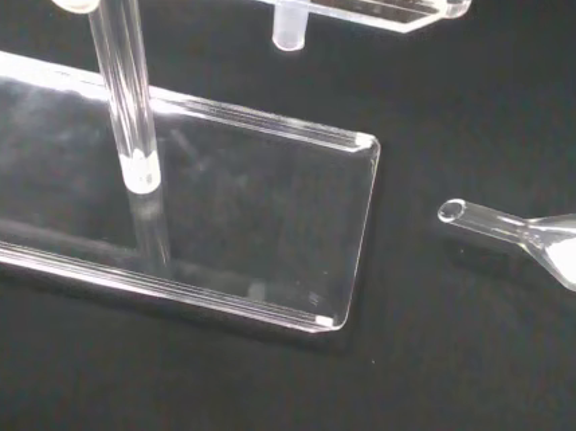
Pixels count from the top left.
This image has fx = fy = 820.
Pixel (27, 232) is how far from the camera, in centimeters? Round it. Write numbers in words.
thirty-four centimetres
Pixel (258, 112) is how far from the camera, in centimeters? Round it. Write numbers in words.
thirty-eight centimetres
Pixel (318, 118) is how far from the camera, in centimeters? Round it. Write numbers in words.
thirty-eight centimetres
Pixel (410, 298) is how far from the camera, in centimeters? Round it. Write numbers in words.
thirty-five centimetres
Pixel (569, 227) is how far from the camera, in centimeters? Round it. Write numbers in words.
thirty-five centimetres
